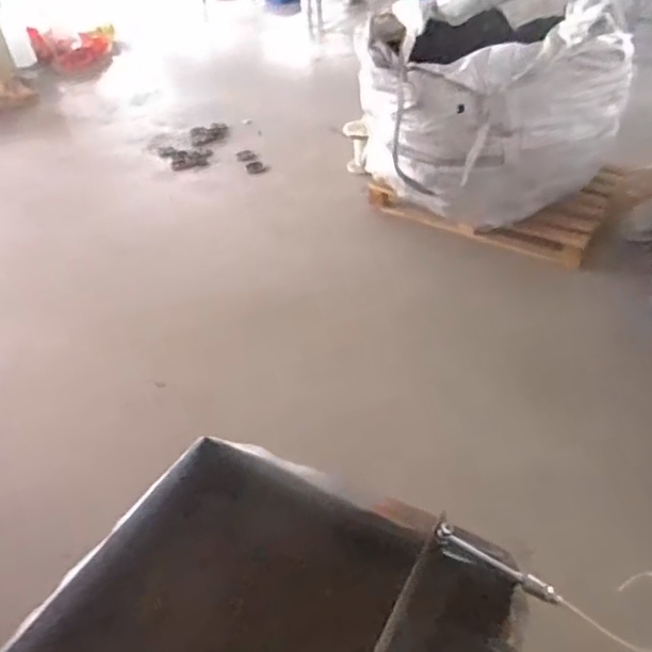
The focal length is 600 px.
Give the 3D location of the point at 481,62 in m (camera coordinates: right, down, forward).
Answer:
(0.559, -0.950, 2.159)

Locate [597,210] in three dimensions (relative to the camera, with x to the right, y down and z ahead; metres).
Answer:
(1.161, -0.495, 2.566)

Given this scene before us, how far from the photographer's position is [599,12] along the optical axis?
2414 mm

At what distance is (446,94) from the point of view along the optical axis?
7.167ft

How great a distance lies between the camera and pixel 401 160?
237.5 centimetres

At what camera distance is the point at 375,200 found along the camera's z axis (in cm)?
291.3

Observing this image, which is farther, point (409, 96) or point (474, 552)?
point (409, 96)

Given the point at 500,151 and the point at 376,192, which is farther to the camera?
the point at 376,192

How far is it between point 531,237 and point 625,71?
69.5cm

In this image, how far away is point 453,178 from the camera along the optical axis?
7.890ft

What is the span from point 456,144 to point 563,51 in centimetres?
46.7

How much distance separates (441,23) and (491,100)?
642 millimetres

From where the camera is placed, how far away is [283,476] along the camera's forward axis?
3.252 feet

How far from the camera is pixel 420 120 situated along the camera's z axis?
227.4cm

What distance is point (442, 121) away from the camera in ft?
7.418

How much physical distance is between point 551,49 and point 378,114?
0.674 m

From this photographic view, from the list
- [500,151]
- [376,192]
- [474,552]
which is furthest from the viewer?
[376,192]

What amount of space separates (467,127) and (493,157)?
0.166 metres

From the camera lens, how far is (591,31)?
235.5cm

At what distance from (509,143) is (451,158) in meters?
0.223

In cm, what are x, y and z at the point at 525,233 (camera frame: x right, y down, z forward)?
(84.7, -39.1, 253.9)

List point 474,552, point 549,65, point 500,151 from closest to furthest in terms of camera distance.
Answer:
point 474,552
point 549,65
point 500,151
